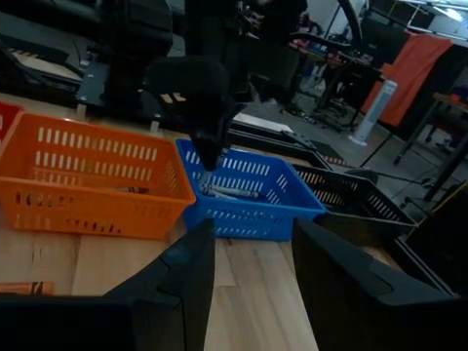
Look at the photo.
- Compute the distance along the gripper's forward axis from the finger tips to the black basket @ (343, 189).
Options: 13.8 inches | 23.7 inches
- 13.8 inches
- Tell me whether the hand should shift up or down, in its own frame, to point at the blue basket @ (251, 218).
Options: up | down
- down
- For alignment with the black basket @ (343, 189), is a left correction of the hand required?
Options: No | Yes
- No
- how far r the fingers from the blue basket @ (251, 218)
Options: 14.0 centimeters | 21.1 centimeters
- 21.1 centimeters
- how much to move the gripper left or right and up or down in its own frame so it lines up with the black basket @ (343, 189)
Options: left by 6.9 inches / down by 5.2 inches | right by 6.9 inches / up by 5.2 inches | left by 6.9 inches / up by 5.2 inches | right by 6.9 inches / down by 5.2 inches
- right by 6.9 inches / down by 5.2 inches
